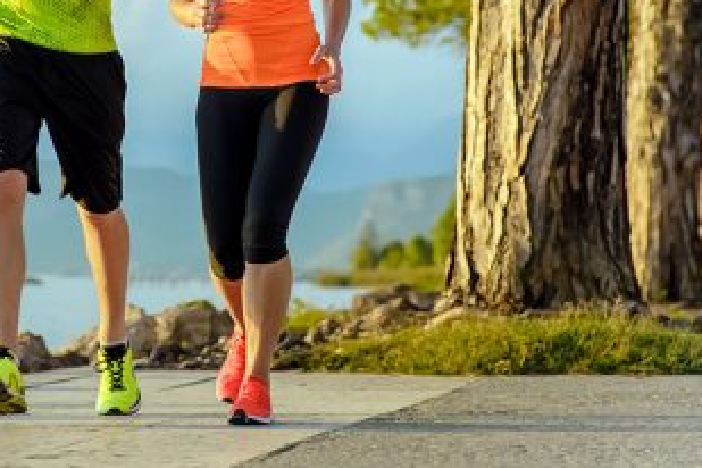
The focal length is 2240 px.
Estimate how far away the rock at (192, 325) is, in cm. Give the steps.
Edges: (155, 326), (229, 326)
Real size ≈ 36.3 cm
Apparent size = 229 − 155 = 74 px
Depth = focal length × real size ÷ apparent size = 2240 × 36.3 ÷ 74 = 1098.8 cm
